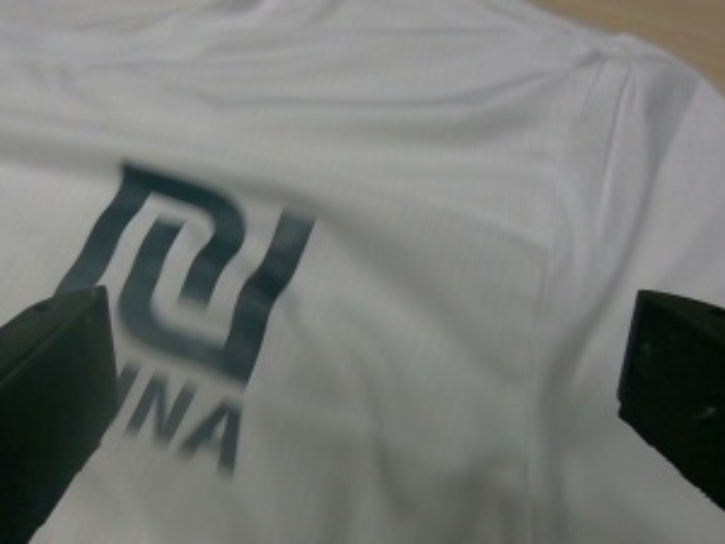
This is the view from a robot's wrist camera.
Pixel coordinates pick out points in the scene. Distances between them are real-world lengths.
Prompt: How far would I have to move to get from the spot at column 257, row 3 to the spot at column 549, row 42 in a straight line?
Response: 13.5 cm

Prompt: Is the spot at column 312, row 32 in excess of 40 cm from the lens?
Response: No

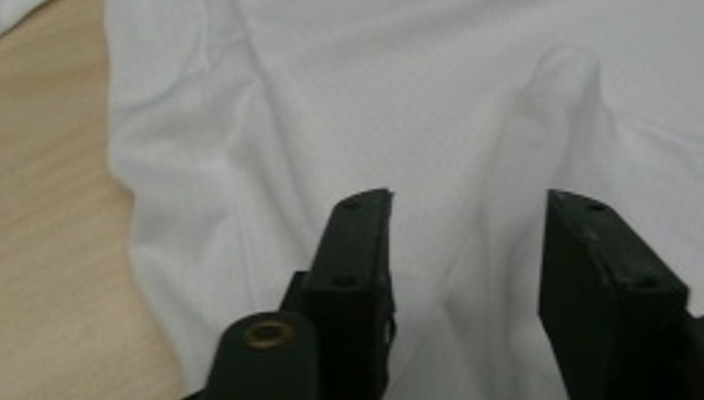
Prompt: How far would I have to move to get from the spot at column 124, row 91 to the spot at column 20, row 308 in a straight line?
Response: 6.4 cm

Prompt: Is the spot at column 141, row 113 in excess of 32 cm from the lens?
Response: No

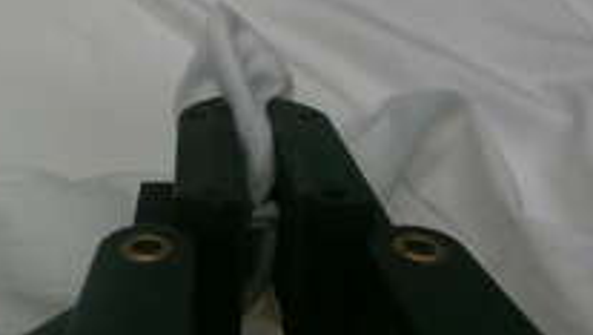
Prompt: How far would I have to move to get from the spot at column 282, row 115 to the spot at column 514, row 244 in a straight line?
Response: 8.4 cm

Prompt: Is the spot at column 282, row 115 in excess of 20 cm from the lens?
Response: No

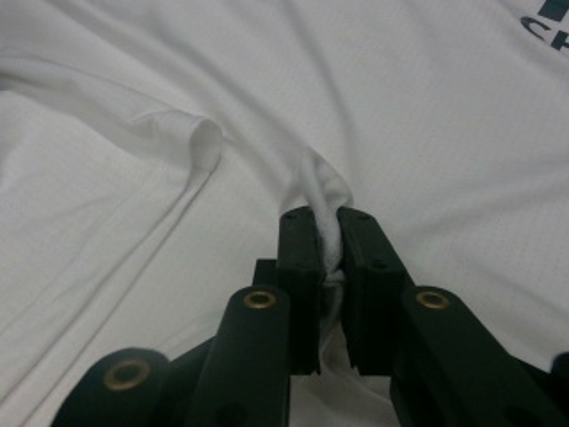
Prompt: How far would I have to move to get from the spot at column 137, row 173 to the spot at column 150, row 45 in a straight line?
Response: 7.1 cm

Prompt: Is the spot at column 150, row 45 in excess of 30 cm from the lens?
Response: No

